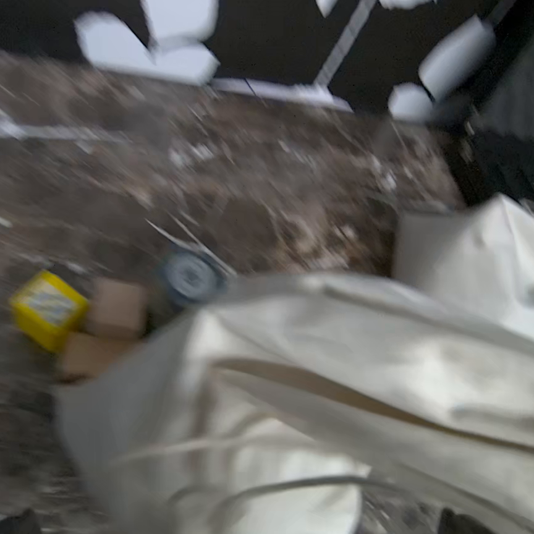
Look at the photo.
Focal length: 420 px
* **width of the brown box near (x=117, y=317) in scene:** 34 millimetres
* **sensor-to-brown box near (x=117, y=317) distance:** 254 millimetres
